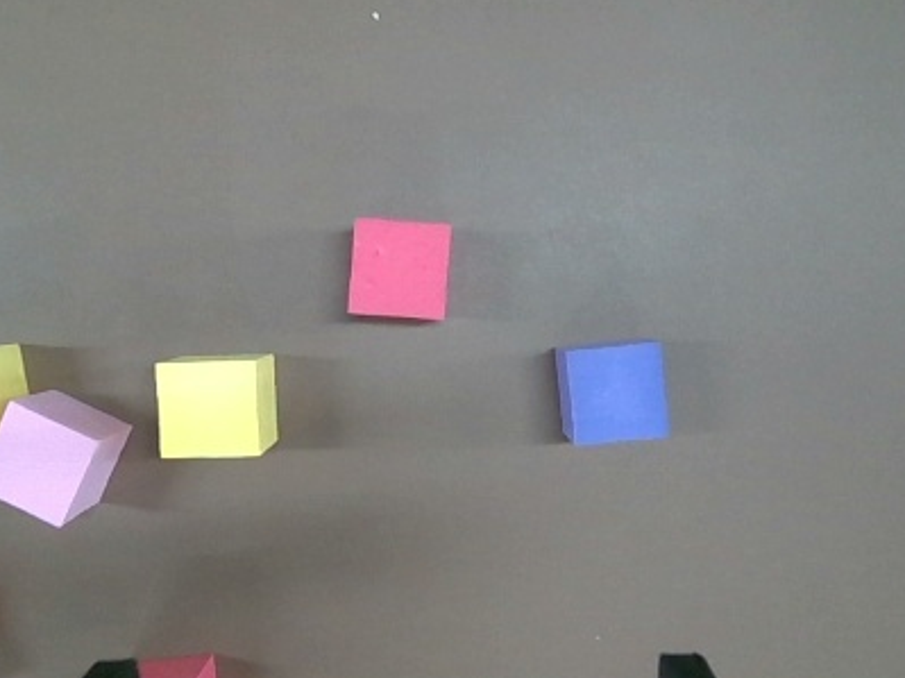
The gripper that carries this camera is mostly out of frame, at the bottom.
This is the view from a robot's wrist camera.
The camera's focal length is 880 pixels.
Project the fingertip-to-pink block at pixel [53, 452] vector onto the approach axis: how long is it? (in centimetres)
37.4 centimeters.
which way to nudge the arm for the pink block at pixel [53, 452], left or right
Left.
What is the forward (approach-axis) distance from the jaw tips to the yellow block at pixel [214, 400]? (in centimetres)
37.9 centimeters.
